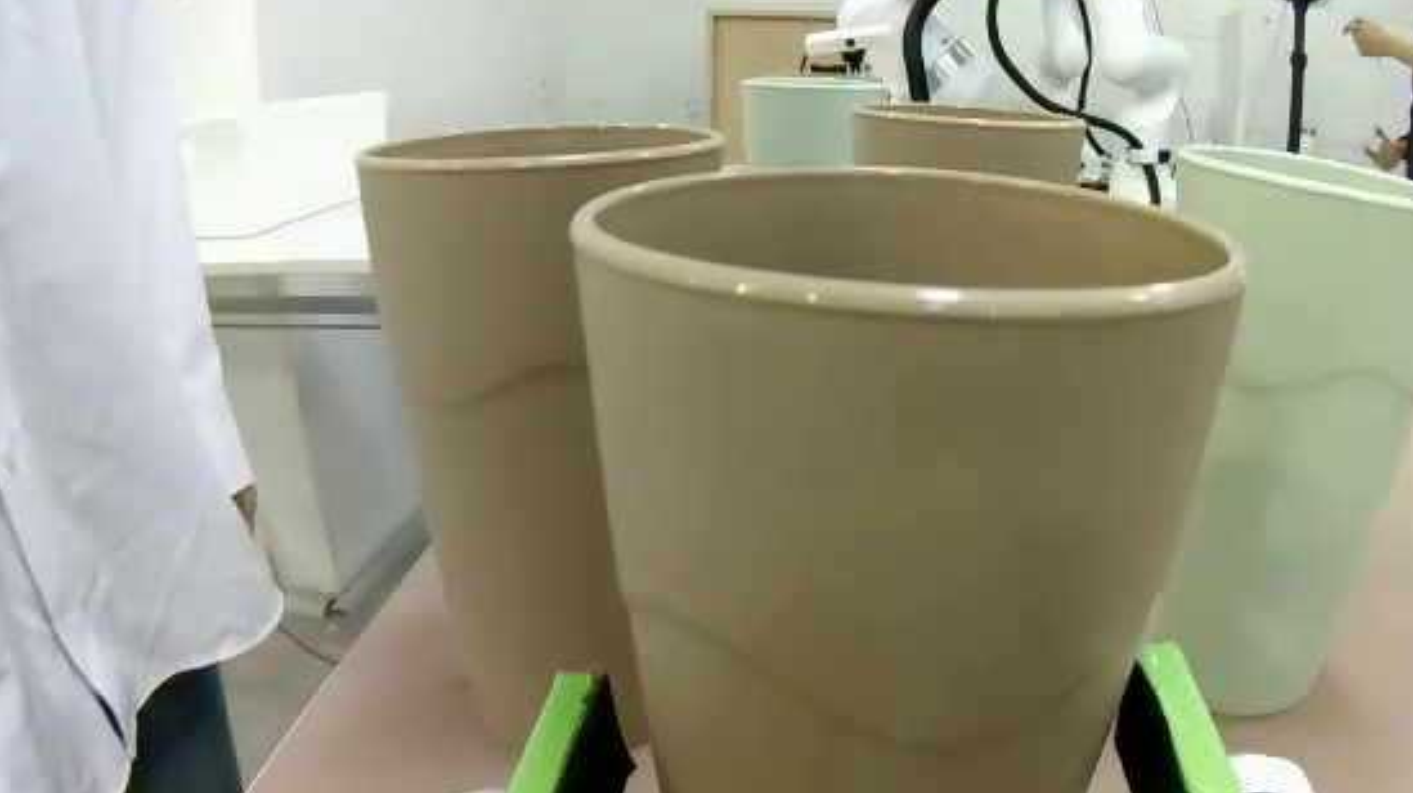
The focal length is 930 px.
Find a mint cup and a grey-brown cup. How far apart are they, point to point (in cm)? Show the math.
Mint cup: pixel (1352, 251), depth ≈ 19.1 cm
Grey-brown cup: pixel (907, 405), depth ≈ 8.3 cm
Gap in the image plane ≈ 13.1 cm
Depth gap = 19.1 − 8.3 = 10.8 cm
Total distance = √(gap in the image plane² + depth gap²) = √(13.1² + 10.8²) = 17.0 cm
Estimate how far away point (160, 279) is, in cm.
41.0
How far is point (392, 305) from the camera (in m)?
0.200
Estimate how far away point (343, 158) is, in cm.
114.7
